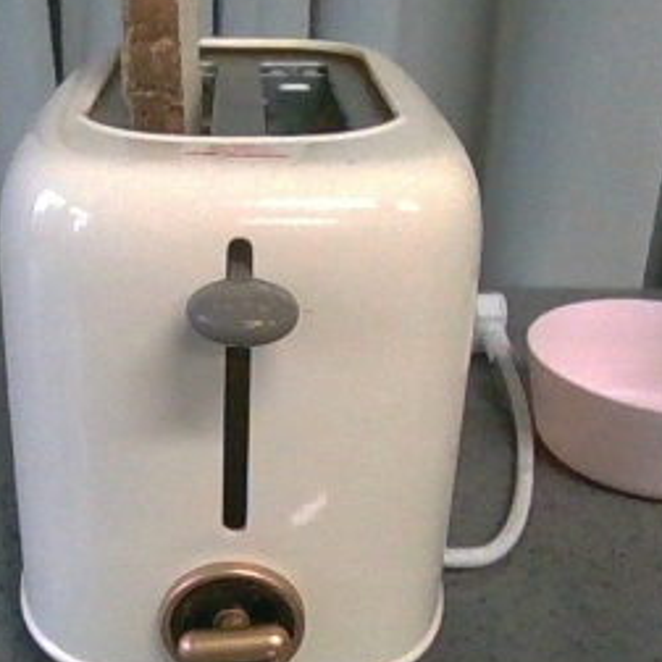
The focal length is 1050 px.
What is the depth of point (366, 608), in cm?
29.7
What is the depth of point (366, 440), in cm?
27.0
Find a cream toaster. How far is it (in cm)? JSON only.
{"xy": [240, 298], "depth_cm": 22.7}
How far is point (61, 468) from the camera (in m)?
0.279
